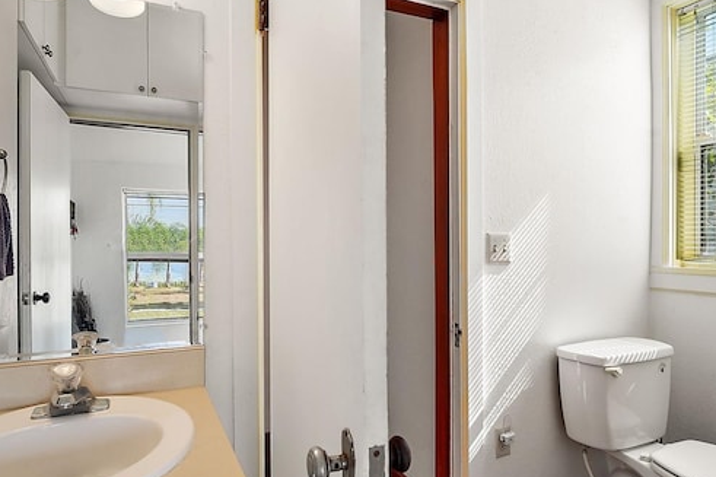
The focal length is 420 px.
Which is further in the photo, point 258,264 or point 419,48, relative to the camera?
point 419,48

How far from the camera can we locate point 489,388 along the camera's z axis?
1503mm

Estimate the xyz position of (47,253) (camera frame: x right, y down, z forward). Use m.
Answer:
(-0.77, 0.04, 0.98)

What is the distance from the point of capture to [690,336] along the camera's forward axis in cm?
182

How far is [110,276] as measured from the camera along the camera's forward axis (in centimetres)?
106

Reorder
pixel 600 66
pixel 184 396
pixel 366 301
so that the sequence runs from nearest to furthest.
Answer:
pixel 366 301 → pixel 184 396 → pixel 600 66

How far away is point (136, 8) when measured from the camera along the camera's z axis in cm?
106

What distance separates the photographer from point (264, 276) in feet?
4.02

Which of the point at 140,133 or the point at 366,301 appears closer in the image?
the point at 366,301

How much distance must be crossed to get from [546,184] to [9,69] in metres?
1.67

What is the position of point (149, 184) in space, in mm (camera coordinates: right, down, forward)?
(-556, -142, 1088)

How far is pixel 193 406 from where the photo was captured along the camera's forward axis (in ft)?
3.06

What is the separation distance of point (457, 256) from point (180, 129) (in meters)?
0.97

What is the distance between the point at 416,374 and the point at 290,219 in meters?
1.22

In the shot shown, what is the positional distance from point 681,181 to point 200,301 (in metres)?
1.98

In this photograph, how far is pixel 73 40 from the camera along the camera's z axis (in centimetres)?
101

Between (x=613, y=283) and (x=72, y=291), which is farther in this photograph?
(x=613, y=283)

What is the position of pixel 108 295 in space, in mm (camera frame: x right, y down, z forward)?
(-650, 148, 1050)

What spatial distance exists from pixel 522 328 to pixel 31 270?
154 cm

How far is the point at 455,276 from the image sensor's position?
4.92ft

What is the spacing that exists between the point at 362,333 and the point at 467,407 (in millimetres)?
1073

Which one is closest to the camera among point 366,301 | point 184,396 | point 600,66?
point 366,301

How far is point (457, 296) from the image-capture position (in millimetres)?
1486
